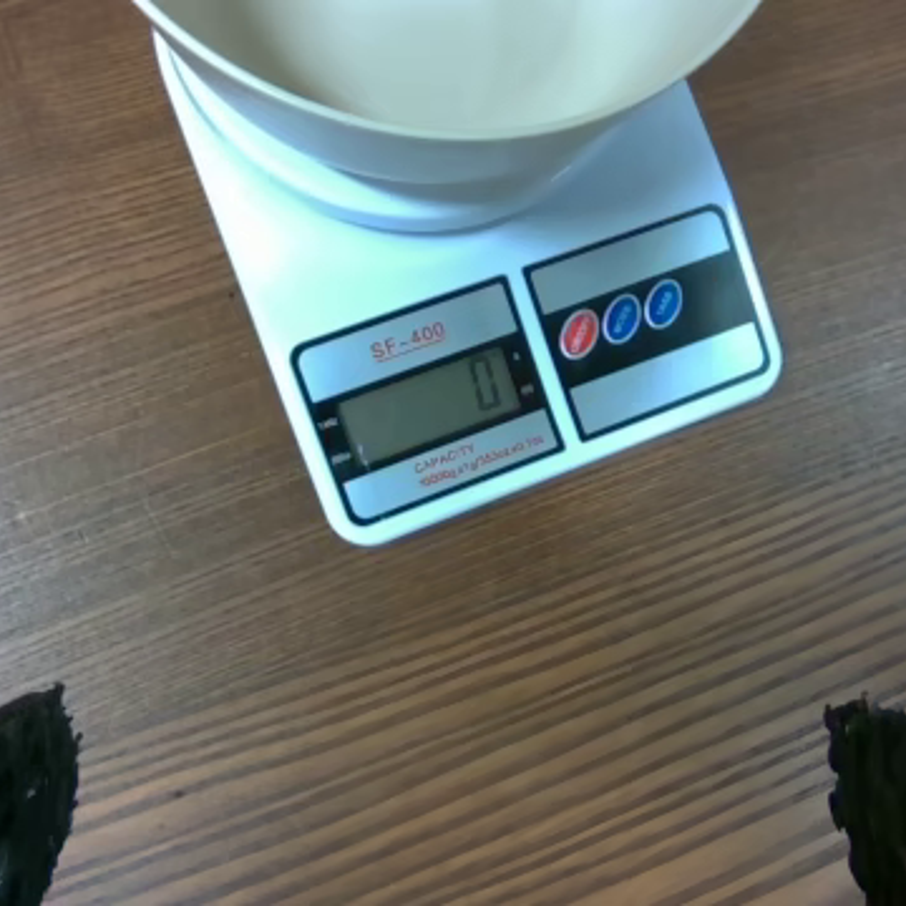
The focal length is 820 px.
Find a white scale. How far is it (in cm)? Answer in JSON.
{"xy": [507, 348], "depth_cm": 24.3}
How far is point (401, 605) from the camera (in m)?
0.25
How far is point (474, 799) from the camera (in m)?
0.25
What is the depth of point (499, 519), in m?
0.26
